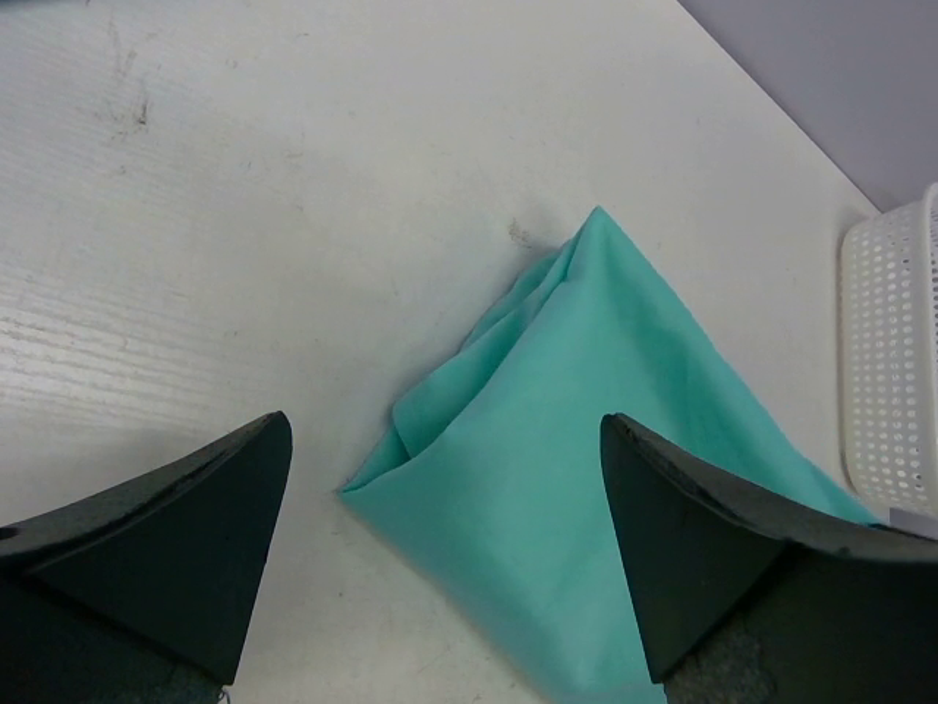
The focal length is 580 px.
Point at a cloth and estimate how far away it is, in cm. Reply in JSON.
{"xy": [479, 483], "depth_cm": 24.5}
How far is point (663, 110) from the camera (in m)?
0.439
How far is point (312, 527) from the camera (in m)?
0.244
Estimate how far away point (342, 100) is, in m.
0.271
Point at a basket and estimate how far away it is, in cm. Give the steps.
Pixel: (887, 253)
Edges: (888, 213), (888, 506)
Size in pixels = 506 - 213 = 293 px
True size ≈ 30.0 cm
Depth = focal length * true size / size in pixels = 580 * 30.0 / 293 = 59.4 cm
